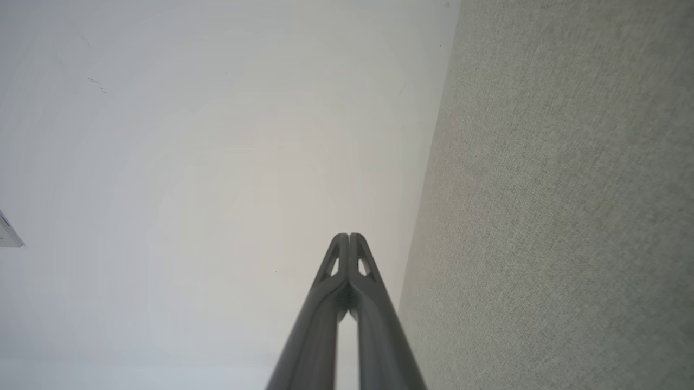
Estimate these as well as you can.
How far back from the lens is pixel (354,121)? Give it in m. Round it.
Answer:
0.56m
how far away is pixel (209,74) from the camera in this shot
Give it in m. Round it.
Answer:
0.49m
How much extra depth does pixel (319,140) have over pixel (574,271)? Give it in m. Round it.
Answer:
0.43m
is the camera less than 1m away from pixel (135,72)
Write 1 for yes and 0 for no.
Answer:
1
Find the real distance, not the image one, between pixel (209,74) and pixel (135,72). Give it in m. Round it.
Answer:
0.13m
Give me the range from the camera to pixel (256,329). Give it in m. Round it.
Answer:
0.81m
